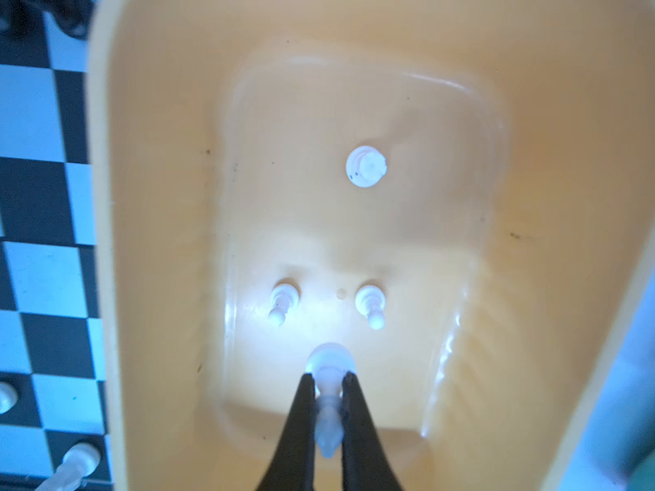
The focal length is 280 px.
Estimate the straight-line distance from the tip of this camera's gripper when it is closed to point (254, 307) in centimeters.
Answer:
7.4

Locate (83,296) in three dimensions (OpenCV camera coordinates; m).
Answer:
(-0.123, 0.024, 0.139)

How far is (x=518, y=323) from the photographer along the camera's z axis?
4.76 inches

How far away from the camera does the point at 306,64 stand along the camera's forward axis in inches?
4.80

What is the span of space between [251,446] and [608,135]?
0.225 meters

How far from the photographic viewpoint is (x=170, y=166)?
10.2 centimetres

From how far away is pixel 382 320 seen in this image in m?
0.131

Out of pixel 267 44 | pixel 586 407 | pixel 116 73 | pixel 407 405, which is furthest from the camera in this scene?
pixel 407 405

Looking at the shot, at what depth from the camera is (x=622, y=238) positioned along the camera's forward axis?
0.084 meters

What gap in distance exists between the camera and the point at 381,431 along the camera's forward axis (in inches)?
7.05

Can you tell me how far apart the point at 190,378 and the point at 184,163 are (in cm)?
10.3

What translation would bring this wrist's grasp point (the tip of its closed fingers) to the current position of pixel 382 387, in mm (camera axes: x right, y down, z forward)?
(35, 34, 73)

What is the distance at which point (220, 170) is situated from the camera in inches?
5.25

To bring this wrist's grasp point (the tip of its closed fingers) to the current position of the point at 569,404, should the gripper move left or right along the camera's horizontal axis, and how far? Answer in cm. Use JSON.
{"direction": "right", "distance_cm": 8.4}

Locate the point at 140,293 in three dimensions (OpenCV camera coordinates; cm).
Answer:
(-6.7, 1.6, 9.9)

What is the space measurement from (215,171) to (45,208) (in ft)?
0.262

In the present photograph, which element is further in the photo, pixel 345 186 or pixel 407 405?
pixel 407 405

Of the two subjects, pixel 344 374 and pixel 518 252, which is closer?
pixel 344 374

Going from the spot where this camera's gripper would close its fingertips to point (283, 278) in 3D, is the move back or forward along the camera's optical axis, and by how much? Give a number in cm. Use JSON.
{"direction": "forward", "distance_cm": 5.5}

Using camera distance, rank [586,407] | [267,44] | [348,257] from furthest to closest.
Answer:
[348,257] > [267,44] > [586,407]

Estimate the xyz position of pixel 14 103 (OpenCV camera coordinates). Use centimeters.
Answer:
(-13.5, -5.7, 11.5)

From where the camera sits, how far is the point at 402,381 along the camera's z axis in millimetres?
168

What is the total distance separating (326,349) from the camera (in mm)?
105

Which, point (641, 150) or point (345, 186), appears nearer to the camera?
point (641, 150)

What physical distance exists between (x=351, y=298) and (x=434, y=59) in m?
0.114

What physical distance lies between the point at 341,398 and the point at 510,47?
125mm

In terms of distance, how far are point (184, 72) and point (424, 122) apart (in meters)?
0.102
